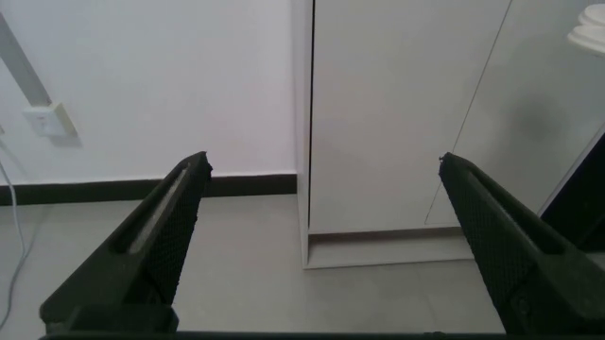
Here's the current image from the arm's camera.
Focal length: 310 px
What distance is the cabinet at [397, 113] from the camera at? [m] 0.42 metres
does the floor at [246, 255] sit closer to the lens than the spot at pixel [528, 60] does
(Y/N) N
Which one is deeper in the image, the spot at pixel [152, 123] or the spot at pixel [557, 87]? The spot at pixel [152, 123]
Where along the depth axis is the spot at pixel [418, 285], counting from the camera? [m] 0.62 metres
